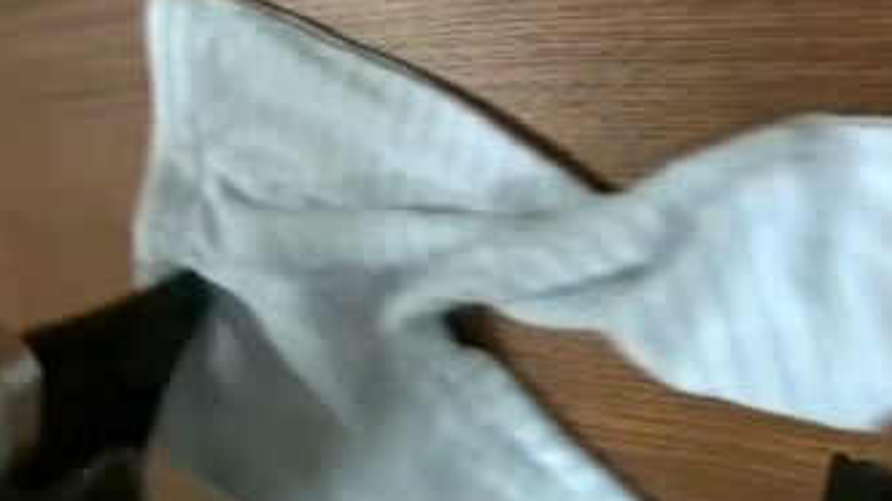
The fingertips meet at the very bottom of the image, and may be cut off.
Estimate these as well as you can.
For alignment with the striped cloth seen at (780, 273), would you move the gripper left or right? right
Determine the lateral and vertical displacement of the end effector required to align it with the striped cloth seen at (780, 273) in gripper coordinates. 7.0 centimeters to the right and 4.7 centimeters down
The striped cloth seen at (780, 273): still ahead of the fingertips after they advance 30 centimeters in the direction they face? no
